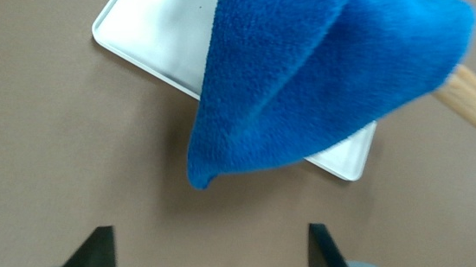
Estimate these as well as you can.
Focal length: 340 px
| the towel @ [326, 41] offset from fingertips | 1.9 inches right, then 3.6 inches up, then 0.7 inches back |
